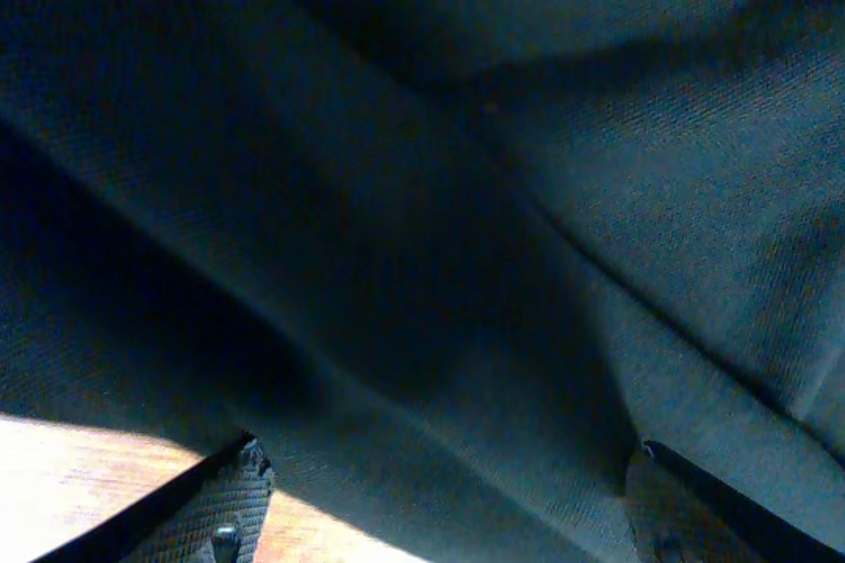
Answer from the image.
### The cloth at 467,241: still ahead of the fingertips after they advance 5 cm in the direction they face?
no

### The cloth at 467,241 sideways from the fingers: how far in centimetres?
0.4 cm right

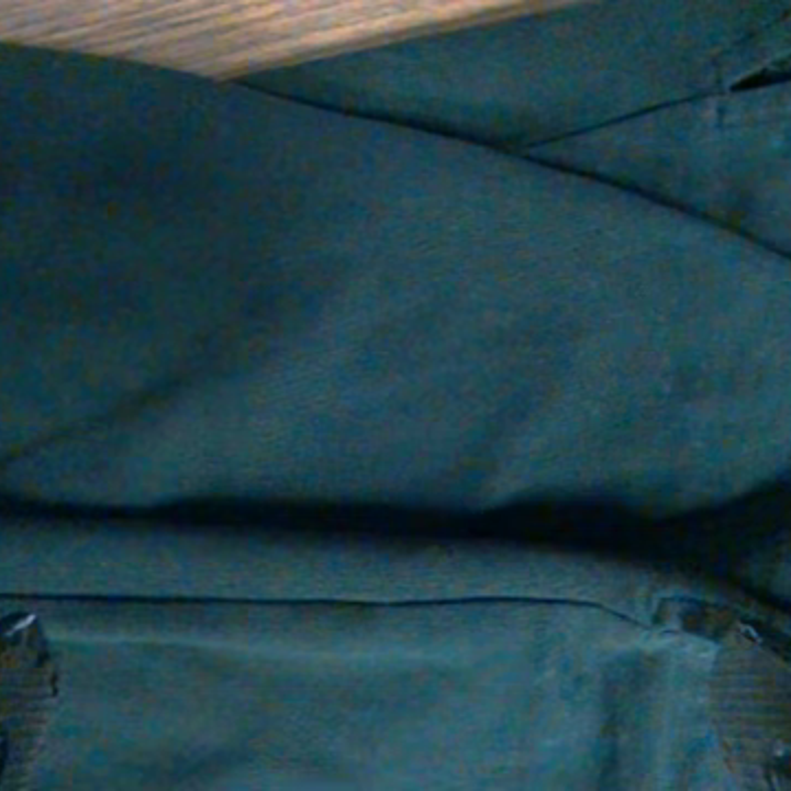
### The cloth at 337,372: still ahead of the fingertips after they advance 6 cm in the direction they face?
yes

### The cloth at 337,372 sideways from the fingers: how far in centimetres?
1.4 cm left

